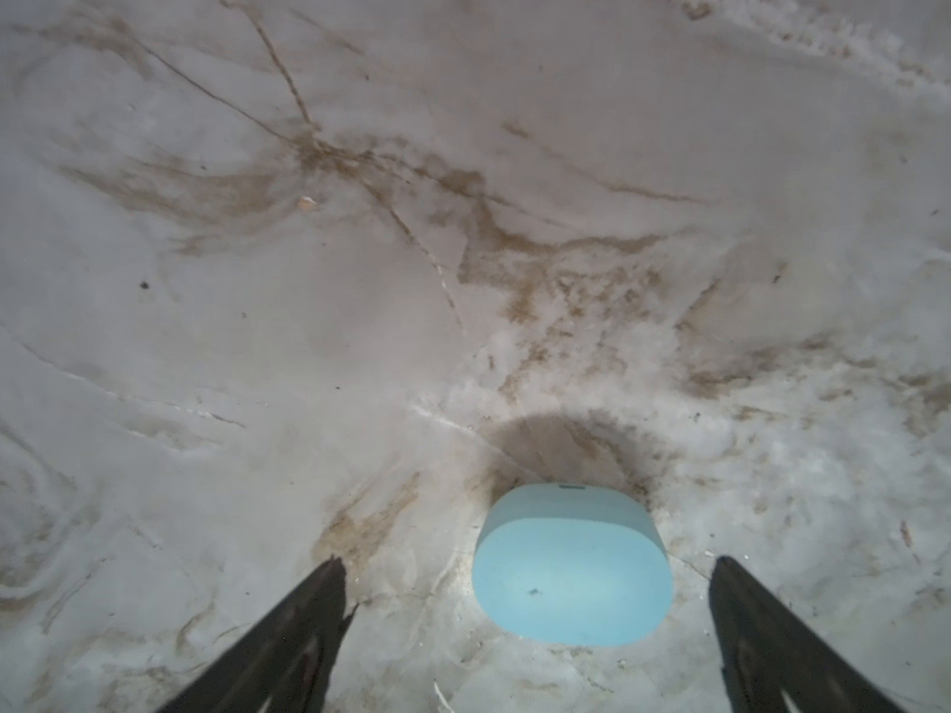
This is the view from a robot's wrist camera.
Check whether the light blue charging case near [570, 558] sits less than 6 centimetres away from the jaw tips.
Yes.

